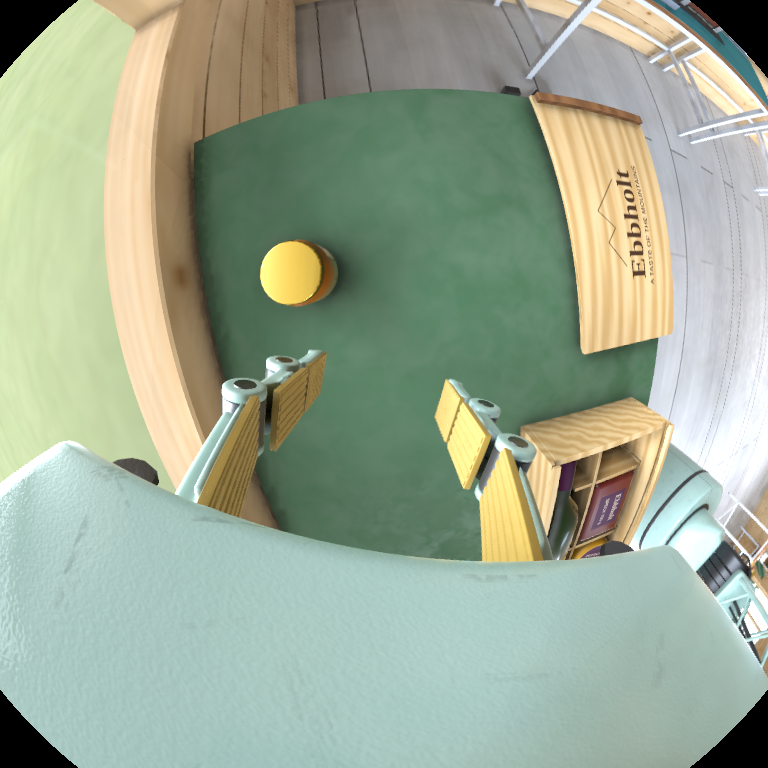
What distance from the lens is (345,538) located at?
45.3cm

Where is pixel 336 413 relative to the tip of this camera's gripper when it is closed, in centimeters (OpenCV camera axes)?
(-5.9, 3.0, 17.1)

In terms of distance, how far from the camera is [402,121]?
0.808 feet

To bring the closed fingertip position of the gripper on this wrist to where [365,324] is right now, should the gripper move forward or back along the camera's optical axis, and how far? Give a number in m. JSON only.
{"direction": "forward", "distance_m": 0.132}

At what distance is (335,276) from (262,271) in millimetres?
82

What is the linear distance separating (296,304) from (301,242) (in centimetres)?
6.1

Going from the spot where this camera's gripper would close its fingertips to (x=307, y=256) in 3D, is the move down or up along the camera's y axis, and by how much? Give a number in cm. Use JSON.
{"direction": "up", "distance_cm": 12.0}

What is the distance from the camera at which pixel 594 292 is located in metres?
0.292

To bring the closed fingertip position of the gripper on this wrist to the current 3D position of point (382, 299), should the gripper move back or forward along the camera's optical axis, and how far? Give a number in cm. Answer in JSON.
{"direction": "forward", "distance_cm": 12.2}

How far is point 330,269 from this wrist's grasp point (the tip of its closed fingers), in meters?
0.144

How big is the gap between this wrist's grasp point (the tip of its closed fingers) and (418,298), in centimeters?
16.5

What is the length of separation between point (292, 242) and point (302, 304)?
6.1cm

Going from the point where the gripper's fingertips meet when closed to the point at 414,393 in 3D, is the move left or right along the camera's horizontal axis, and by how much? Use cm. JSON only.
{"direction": "right", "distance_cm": 3.9}

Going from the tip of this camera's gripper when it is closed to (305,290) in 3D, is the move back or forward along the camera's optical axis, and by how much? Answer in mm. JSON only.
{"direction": "forward", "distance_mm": 48}

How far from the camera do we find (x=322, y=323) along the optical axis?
332 mm

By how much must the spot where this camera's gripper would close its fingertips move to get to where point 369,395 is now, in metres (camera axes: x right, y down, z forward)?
(-0.016, 0.006, 0.162)

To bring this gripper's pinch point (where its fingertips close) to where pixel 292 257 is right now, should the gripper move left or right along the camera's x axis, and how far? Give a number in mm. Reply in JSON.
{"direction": "left", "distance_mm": 80}

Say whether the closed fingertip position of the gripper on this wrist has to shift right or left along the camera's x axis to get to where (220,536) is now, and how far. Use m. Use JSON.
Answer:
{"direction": "left", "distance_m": 0.016}

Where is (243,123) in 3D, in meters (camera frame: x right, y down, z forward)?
(-0.177, -0.328, 0.239)

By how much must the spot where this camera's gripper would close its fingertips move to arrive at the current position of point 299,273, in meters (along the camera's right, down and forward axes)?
(-0.073, -0.106, 0.043)
